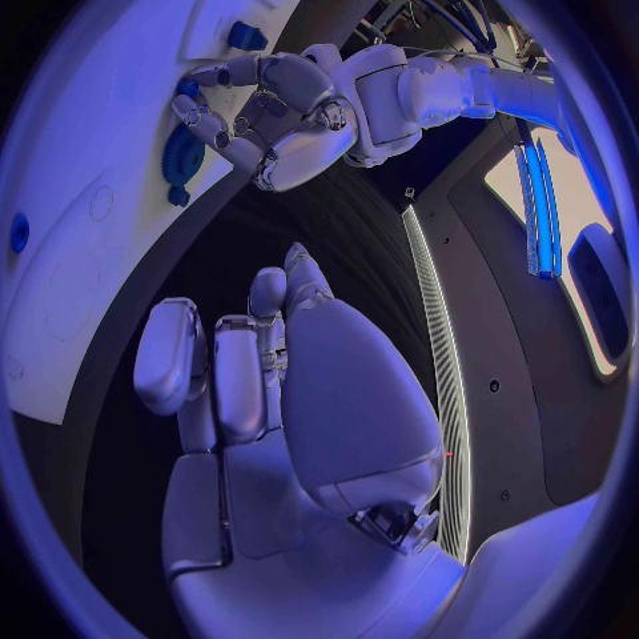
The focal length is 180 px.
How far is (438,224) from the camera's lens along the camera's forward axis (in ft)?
6.468

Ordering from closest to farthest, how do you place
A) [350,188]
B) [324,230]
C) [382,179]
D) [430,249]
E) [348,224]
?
[324,230] < [348,224] < [350,188] < [430,249] < [382,179]

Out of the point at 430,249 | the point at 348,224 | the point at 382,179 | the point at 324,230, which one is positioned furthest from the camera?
the point at 382,179

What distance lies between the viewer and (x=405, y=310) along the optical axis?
1.416 m

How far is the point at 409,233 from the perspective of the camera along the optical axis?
243.2 cm

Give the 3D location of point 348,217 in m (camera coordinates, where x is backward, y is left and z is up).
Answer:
(-1.340, -0.271, 0.652)

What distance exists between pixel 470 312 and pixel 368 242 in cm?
111.9

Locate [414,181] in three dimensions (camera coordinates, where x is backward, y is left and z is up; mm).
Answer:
(-2381, -1675, 1835)

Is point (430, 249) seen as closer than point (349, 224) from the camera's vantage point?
No

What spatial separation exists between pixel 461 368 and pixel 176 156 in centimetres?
185.3

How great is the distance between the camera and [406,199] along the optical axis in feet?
8.490

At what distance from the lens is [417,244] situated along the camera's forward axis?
222.6cm

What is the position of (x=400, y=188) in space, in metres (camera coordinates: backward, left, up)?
(-2.505, -1.439, 1.756)

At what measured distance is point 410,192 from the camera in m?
2.475

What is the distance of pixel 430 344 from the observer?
157.1cm

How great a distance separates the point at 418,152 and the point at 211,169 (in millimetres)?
3245

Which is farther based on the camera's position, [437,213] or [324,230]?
[437,213]

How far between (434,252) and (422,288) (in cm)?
44.3

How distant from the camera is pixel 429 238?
2.044 m

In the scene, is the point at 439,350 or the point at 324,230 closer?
the point at 324,230

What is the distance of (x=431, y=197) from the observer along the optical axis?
7.270ft

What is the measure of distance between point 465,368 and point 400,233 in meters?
1.673

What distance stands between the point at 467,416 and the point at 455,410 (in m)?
0.116
